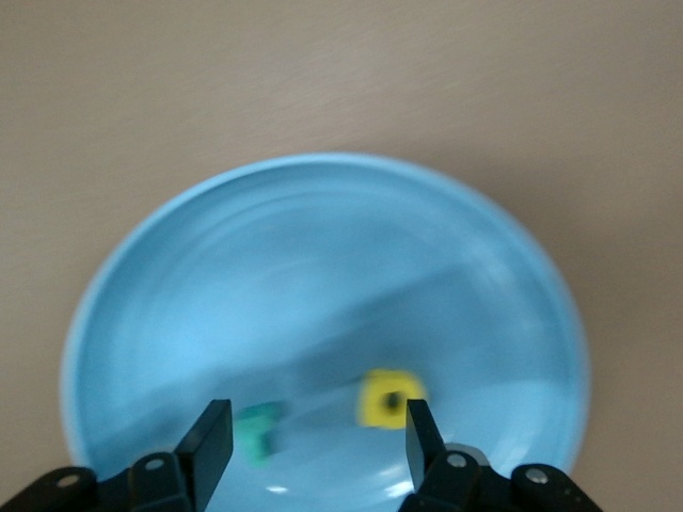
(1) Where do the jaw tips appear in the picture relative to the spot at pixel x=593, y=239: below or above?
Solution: below
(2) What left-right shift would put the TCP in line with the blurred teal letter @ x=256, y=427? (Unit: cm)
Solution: 2.7 to the left
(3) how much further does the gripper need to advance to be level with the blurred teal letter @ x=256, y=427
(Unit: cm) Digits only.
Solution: 0.8
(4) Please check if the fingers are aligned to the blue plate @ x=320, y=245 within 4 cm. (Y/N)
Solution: N
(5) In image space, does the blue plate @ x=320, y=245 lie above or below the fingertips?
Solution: above
